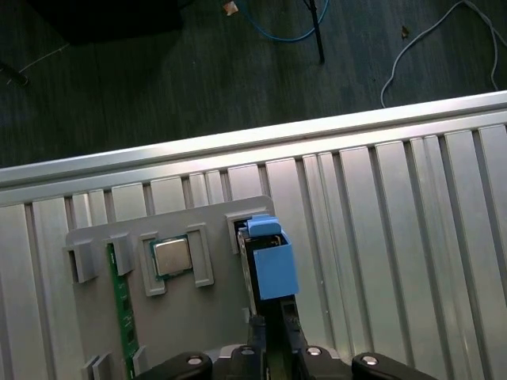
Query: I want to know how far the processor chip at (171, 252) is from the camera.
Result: Estimated at 297 mm.
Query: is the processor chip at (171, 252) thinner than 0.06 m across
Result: yes
